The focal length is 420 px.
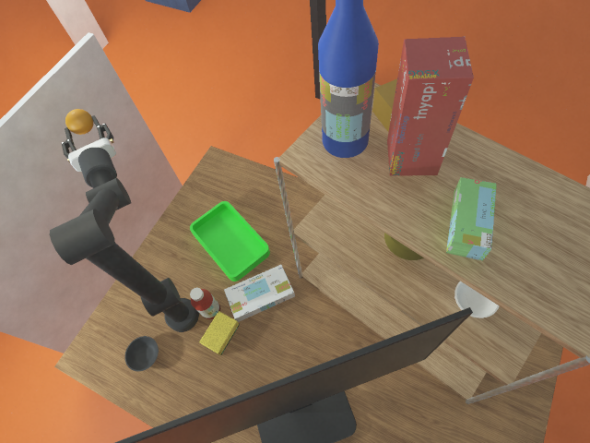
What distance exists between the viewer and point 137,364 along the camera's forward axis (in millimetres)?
1071

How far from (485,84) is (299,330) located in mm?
1857

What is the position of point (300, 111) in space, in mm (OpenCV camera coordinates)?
(33, -600, 2276)

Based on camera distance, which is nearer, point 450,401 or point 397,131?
point 397,131

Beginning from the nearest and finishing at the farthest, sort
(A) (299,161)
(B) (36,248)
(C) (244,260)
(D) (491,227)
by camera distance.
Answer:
(D) (491,227) < (A) (299,161) < (C) (244,260) < (B) (36,248)

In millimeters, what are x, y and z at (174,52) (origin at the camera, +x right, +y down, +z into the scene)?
(-748, -1051, 2597)

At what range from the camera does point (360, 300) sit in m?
1.092

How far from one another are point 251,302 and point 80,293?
791 mm

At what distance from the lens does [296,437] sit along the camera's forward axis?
0.957 metres

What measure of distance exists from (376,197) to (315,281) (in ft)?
1.763

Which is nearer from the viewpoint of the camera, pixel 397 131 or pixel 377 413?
pixel 397 131

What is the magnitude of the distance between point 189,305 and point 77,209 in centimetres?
56.9

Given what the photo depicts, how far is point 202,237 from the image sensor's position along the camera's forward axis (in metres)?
1.233

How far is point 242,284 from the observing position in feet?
3.672

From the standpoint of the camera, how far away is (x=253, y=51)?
8.326ft

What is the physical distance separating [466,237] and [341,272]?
0.605 metres

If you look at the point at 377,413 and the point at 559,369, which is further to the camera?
the point at 377,413

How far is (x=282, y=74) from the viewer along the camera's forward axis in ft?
7.949

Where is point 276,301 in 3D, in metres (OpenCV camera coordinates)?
(-0.050, 0.209, 1.095)

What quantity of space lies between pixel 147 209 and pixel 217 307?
0.776 m

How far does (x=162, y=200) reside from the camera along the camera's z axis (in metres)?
1.775

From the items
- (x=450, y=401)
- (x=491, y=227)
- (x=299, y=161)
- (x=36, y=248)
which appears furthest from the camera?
(x=36, y=248)

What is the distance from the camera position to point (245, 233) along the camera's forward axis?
122.8 cm
